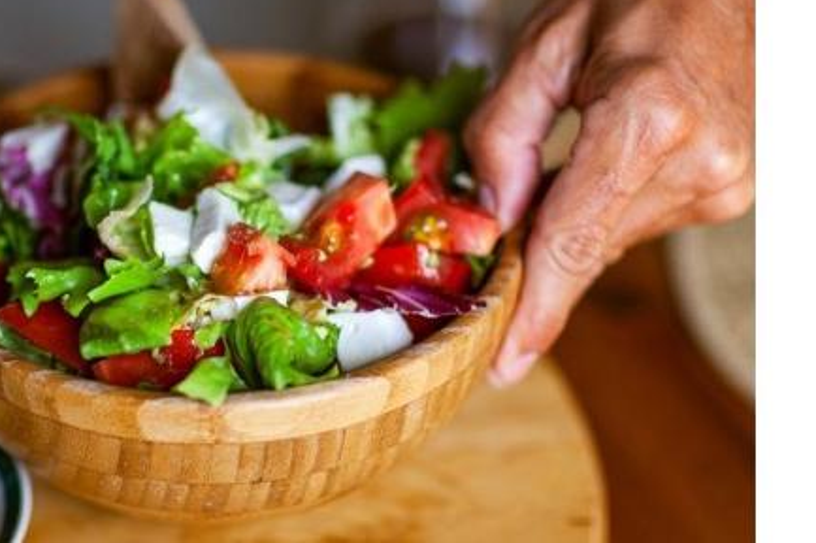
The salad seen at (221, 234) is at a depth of 64.4 centimeters.
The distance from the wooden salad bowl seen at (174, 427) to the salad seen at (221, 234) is 6.9 centimeters.
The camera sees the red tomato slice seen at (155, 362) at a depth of 62.6 centimeters.
